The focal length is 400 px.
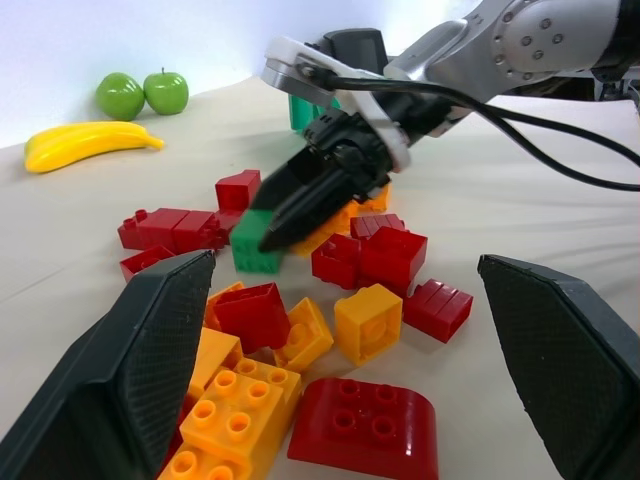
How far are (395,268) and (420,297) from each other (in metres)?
0.02

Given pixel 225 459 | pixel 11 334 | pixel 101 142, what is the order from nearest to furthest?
pixel 225 459 < pixel 11 334 < pixel 101 142

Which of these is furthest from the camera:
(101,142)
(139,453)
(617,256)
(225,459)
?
(101,142)

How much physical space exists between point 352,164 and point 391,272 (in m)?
0.07

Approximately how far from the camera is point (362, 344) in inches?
7.87

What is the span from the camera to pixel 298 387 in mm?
175

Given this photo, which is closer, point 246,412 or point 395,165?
point 246,412

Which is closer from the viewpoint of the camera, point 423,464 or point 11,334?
point 423,464

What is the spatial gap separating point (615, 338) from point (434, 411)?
0.13 metres

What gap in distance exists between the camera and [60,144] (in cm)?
45.7

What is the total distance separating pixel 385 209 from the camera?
1.120 feet

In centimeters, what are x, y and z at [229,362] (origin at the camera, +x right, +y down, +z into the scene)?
(-4.1, 5.5, 17.7)

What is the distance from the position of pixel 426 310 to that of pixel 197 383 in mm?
128

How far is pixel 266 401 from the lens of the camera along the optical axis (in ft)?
0.51

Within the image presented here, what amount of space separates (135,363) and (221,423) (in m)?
0.10

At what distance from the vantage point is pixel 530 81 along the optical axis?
242mm

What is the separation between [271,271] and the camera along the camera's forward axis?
0.900 ft

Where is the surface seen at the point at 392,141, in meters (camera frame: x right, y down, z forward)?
(0.043, -0.060, 0.237)

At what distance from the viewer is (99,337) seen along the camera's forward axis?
0.06 meters

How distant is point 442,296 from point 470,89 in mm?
130

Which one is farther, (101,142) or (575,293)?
(101,142)

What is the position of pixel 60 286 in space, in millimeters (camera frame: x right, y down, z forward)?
(-180, 31, 269)

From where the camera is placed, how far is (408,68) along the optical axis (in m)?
0.24
